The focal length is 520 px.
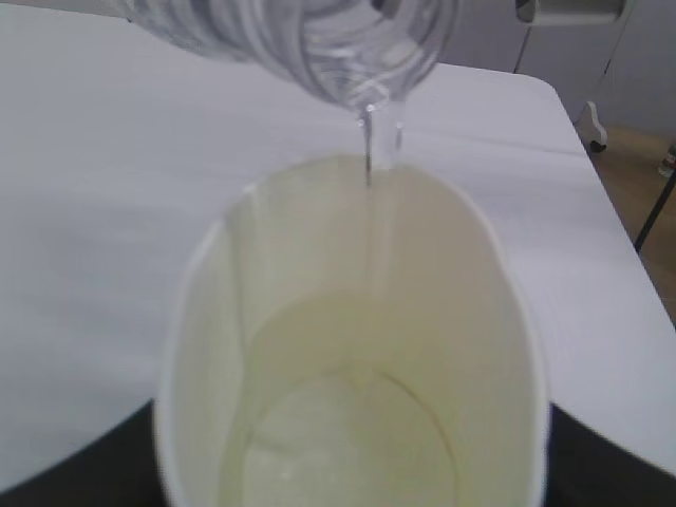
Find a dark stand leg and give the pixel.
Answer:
[656,210]

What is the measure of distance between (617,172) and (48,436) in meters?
1.987

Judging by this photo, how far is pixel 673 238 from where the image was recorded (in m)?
1.524

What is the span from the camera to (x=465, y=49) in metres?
1.702

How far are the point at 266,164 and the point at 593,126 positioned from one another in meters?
1.868

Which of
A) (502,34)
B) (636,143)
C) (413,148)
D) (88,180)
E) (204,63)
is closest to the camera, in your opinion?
(88,180)

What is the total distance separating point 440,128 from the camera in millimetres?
414

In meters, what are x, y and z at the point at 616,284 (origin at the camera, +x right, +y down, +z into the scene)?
(0.152, 0.027, 0.287)

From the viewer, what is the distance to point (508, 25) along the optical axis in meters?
1.662

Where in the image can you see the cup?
[212,349]

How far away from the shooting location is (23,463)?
0.179m

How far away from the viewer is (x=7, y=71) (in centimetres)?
41.1

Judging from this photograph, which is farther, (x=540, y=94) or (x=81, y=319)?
(x=540, y=94)

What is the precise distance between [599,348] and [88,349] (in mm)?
231

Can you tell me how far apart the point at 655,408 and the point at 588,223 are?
0.444 feet

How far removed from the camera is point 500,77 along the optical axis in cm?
50.8

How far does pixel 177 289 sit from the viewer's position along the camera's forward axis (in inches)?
9.75

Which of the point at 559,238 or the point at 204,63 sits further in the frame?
the point at 204,63

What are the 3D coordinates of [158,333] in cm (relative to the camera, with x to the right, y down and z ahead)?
(-7.9, 4.3, 22.9)
